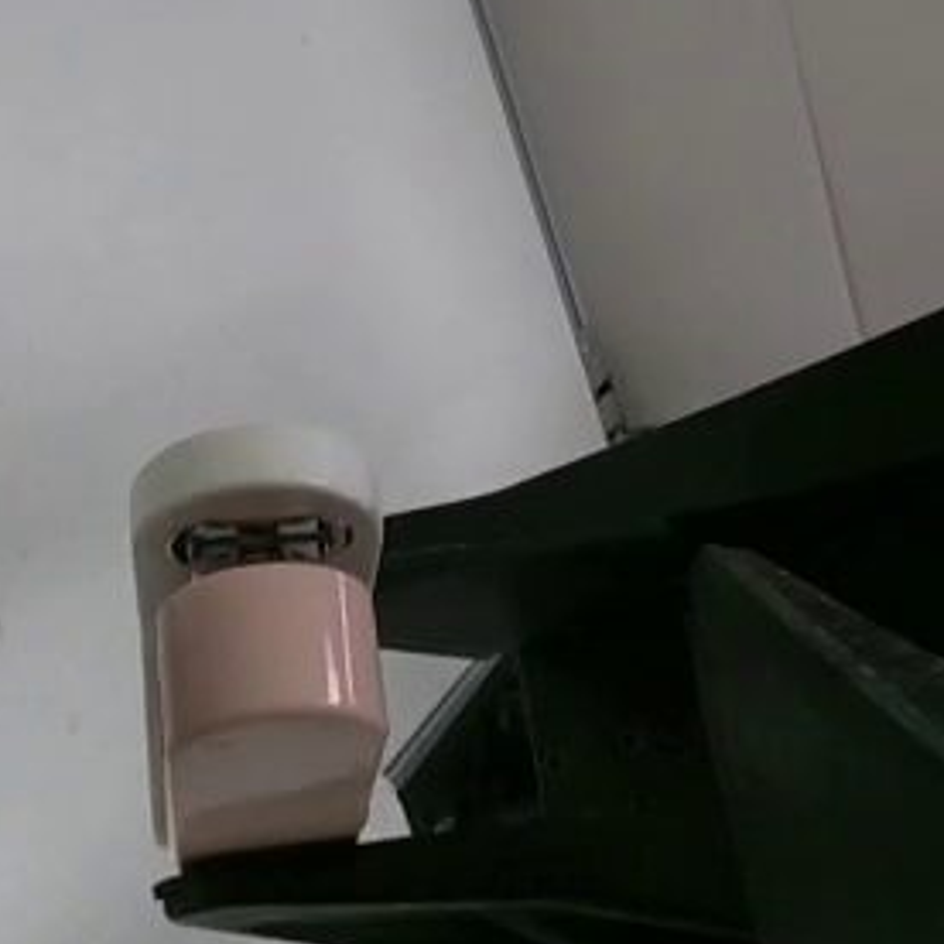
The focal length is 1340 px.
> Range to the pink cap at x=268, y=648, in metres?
0.123 metres from the camera.
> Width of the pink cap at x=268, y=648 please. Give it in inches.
It measures about 0.8 inches.
